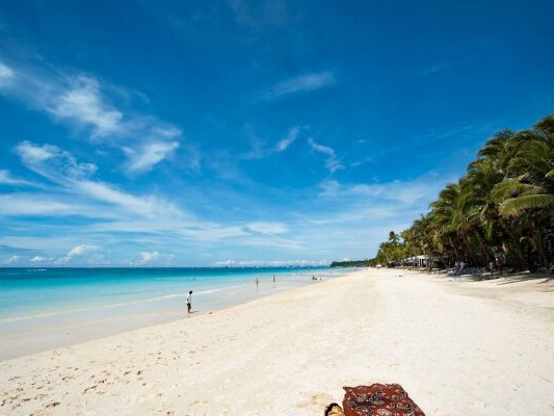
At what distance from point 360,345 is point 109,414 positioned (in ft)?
17.4

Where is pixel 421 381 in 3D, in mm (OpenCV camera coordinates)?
(2432, 2910, 5266)

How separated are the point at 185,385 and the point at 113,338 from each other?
710cm

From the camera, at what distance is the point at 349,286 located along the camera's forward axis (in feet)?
100

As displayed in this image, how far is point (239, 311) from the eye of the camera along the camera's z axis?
17.2m

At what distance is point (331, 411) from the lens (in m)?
4.34

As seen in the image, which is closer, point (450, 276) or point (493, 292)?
point (493, 292)

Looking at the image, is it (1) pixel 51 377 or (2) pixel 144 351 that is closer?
(1) pixel 51 377

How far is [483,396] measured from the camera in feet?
15.1

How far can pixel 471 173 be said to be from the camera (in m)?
25.3

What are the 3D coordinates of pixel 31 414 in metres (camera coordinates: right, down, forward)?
(-4.20, 3.54, 5.59)

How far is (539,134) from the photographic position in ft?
57.6

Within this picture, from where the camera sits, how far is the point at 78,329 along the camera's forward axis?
47.3 ft

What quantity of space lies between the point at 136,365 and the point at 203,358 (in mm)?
1597

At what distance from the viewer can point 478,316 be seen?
984cm

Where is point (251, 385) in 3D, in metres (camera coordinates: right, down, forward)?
(-0.47, 3.24, 5.83)

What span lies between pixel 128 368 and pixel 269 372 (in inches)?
145

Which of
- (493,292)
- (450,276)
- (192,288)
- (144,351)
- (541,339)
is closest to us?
(541,339)

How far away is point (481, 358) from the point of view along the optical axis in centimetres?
612

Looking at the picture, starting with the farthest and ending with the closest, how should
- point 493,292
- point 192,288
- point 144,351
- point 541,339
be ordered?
point 192,288
point 493,292
point 144,351
point 541,339

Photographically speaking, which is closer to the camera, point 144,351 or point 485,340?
point 485,340

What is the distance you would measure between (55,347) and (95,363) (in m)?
3.68

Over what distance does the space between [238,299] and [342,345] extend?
20.0m
